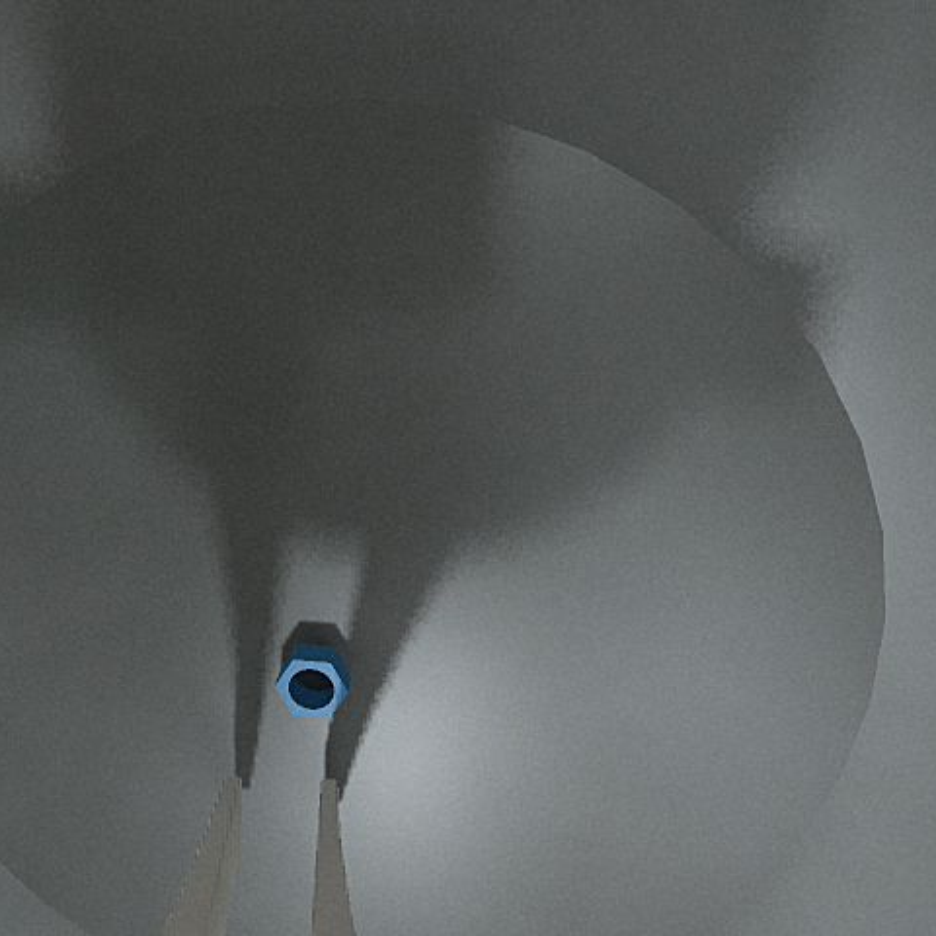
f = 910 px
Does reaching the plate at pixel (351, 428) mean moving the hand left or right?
Right.
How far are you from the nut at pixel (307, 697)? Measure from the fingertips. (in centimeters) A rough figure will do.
2 cm.
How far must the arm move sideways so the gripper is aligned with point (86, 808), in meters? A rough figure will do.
Left: 0.03 m.
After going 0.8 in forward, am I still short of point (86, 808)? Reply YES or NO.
NO.
